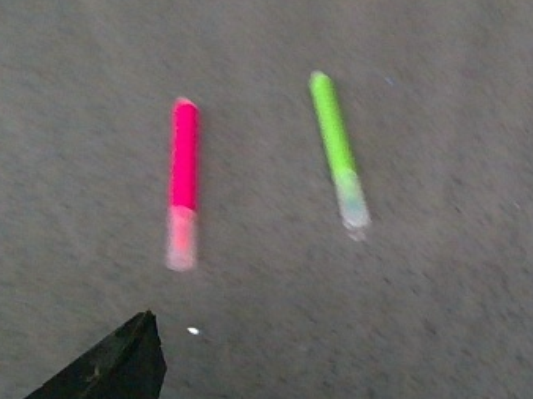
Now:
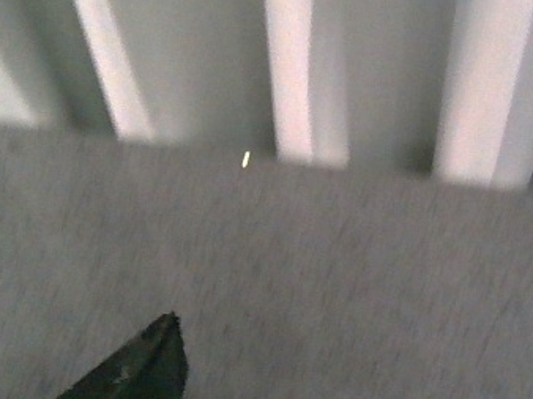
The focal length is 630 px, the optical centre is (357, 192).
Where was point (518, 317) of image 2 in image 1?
[124, 77]
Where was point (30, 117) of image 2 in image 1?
out of view
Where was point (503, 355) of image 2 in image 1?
[110, 100]
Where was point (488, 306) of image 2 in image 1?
[101, 76]
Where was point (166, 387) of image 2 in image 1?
on the gripper
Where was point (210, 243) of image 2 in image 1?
out of view
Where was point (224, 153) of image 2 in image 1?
out of view
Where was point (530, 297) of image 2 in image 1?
[136, 63]
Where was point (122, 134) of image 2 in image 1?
out of view
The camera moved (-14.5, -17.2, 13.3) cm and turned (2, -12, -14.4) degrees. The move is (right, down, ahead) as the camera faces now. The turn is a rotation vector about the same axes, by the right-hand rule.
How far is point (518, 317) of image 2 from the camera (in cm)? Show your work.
In image 1: (124, 77)
Lens distortion: small
With the camera's turn undone = (124, 77) rotated by (-2, 12, 14.4) degrees = (295, 69)
Disparity in y = 69 − 317 = -248 px
Pixels from centre = 69 − 192 = -123 px
Depth = (focal length × move down − pixels from centre × move ahead) ÷ disparity = (630 × (-17.2) − (-123) × 13.3) ÷ (-248) = (-10836 − (-1635.9)) ÷ (-248) = -9200.1 ÷ (-248) = 37.1 cm
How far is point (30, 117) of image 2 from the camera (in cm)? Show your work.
In image 1: out of view, so can't triangulate
Depth ≈ 47.9 cm
